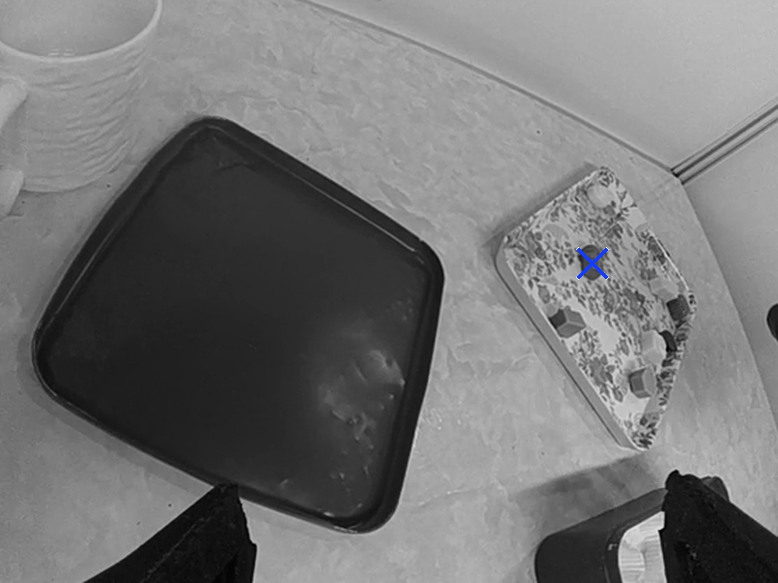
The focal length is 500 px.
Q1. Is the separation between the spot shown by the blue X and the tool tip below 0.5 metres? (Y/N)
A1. Y

